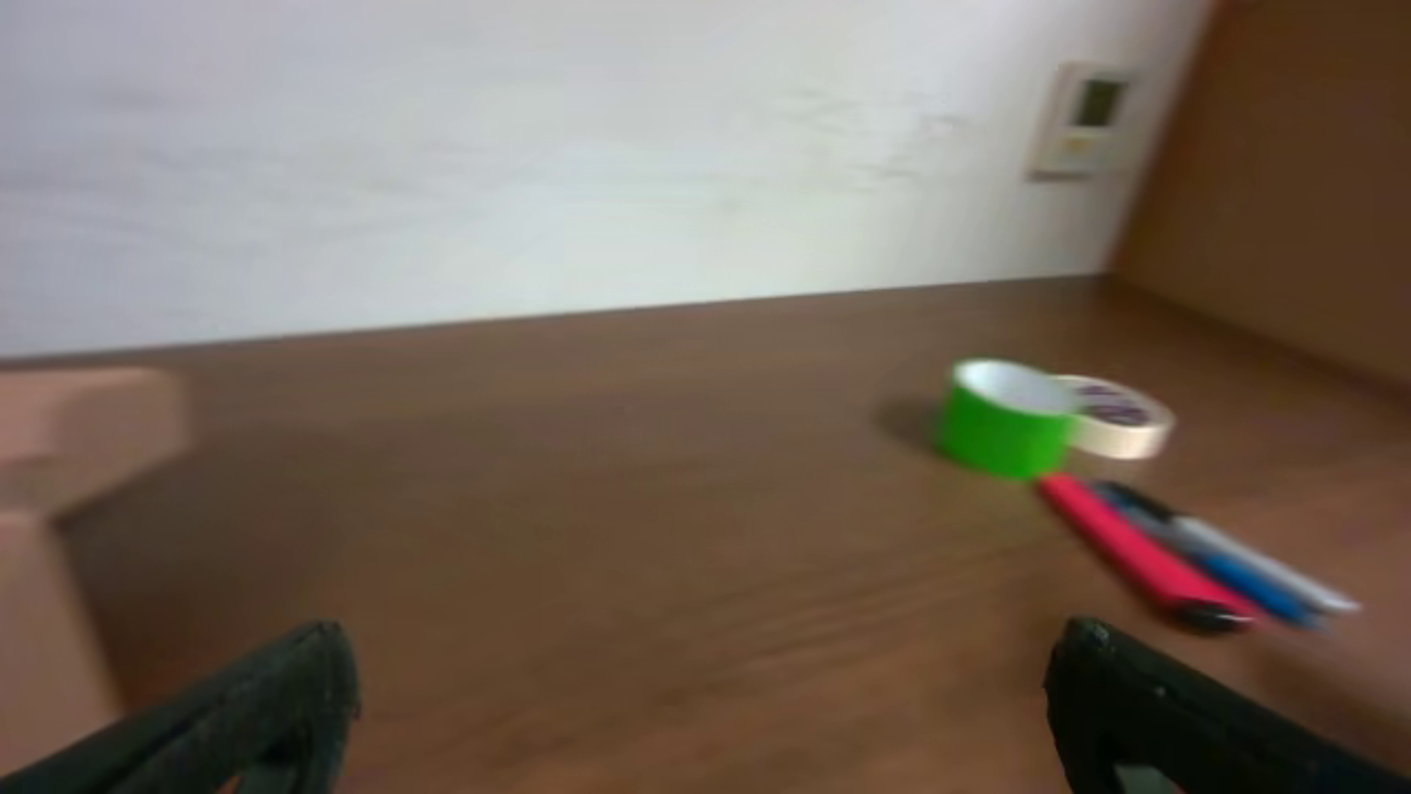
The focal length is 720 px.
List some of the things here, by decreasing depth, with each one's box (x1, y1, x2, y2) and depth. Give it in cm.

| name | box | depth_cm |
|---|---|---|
| white wall thermostat | [1032, 64, 1135, 176] | 84.3 |
| white tape roll | [1056, 375, 1175, 459] | 54.3 |
| green tape roll | [935, 360, 1080, 479] | 47.6 |
| blue pen | [1089, 483, 1318, 629] | 40.3 |
| red marker | [1038, 474, 1254, 633] | 37.9 |

